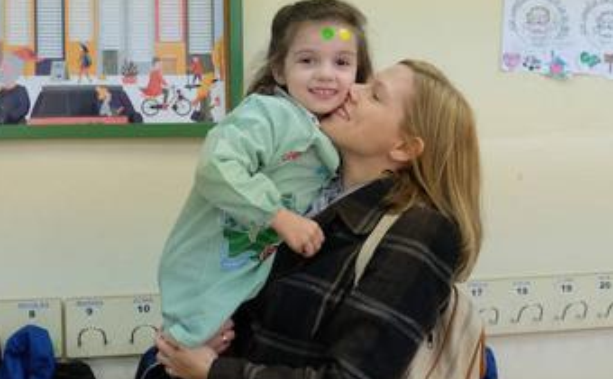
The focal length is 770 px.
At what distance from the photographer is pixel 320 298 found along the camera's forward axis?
118cm

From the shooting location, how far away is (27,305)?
1786 millimetres

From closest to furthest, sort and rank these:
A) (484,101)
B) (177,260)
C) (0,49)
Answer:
(177,260), (0,49), (484,101)

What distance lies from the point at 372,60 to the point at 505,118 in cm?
50

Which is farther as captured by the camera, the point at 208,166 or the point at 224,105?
the point at 224,105

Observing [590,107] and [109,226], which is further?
[590,107]

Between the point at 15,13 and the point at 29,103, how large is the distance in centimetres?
22

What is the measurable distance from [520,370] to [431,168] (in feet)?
3.70

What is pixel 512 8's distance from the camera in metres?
2.11

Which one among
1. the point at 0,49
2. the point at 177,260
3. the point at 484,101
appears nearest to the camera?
the point at 177,260

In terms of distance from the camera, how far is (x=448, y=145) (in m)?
1.25

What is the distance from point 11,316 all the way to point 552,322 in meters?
1.41

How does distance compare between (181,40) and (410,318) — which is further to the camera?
(181,40)

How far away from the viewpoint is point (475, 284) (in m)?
2.10

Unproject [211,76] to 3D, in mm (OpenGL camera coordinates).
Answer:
(-231, 274, -1863)

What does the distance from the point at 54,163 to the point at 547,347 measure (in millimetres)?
1400

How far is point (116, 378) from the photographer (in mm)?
1862

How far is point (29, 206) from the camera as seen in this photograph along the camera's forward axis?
1.81m

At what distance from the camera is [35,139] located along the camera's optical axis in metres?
1.80

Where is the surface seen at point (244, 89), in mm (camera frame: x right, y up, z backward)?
(-152, 244, -1875)

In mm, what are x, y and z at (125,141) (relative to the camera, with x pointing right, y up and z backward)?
(-444, 118, -1854)

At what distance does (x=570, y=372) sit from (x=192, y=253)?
132 centimetres

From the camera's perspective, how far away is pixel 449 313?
4.42ft
